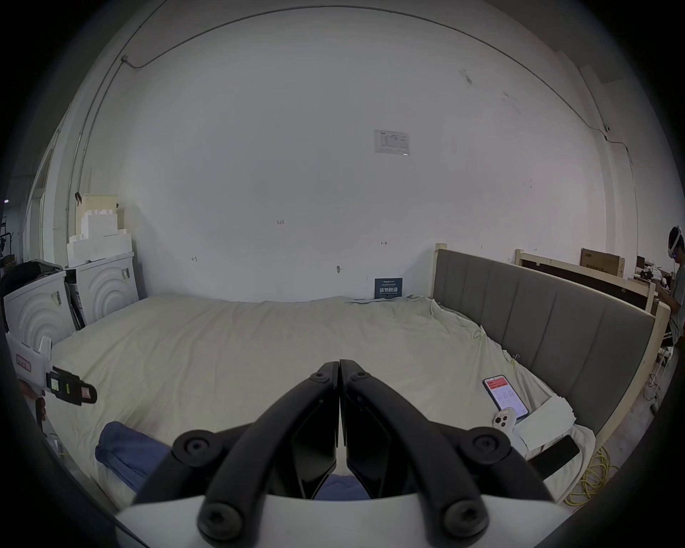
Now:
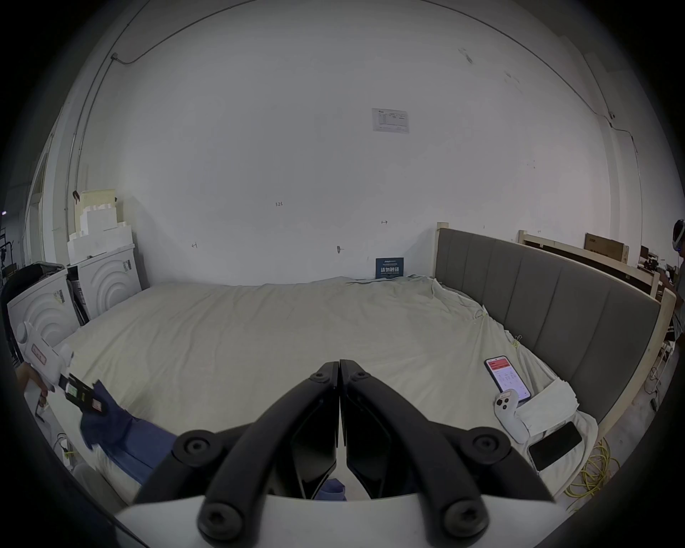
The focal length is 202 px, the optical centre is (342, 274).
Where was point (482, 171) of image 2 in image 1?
[480, 192]
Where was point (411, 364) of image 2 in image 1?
[411, 385]
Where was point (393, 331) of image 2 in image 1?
[393, 352]
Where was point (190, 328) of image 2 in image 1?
[189, 343]
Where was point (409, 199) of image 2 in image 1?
[408, 220]
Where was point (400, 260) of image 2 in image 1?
[399, 281]
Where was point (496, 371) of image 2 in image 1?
[494, 390]
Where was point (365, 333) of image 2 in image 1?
[365, 354]
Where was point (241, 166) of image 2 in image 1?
[244, 182]
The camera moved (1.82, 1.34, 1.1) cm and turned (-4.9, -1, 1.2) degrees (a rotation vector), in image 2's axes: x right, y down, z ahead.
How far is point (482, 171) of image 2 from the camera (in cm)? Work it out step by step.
Match in image 1: (480, 192)
Lens distortion: too large to triangulate
Estimated depth ≈ 104.4 cm
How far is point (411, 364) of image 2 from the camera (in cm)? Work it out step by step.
Match in image 1: (411, 385)
Lens distortion: too large to triangulate
Estimated depth ≈ 47.5 cm
